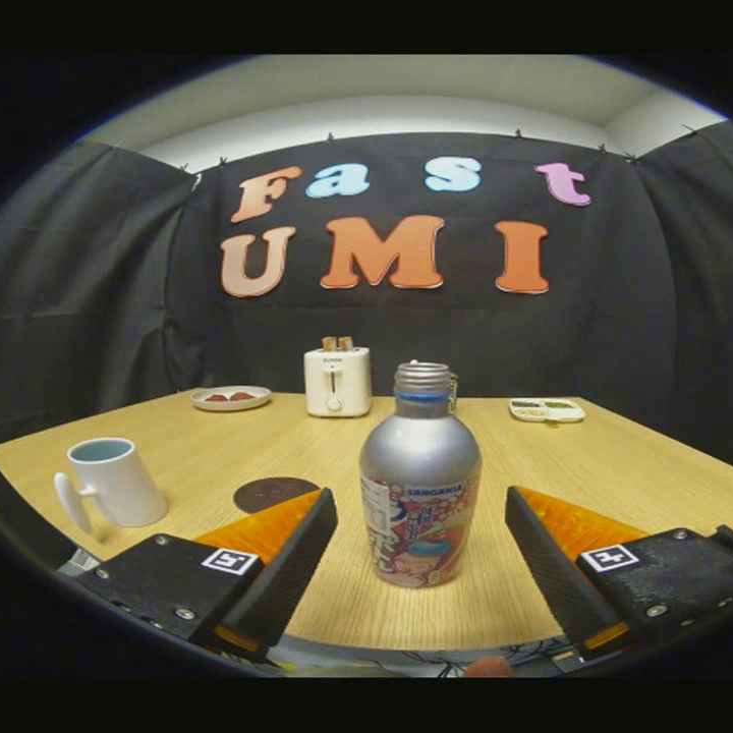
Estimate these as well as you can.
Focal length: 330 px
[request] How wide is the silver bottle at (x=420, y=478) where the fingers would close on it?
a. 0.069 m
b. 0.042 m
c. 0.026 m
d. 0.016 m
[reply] a
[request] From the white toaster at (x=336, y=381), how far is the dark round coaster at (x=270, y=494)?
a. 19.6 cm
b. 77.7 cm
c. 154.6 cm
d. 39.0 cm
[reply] d
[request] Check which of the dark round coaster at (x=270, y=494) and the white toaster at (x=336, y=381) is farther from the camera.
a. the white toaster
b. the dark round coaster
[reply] a
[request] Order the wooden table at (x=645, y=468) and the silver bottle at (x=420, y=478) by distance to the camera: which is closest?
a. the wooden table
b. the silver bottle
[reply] b
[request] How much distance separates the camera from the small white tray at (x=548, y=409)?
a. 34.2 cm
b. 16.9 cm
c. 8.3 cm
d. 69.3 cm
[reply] d
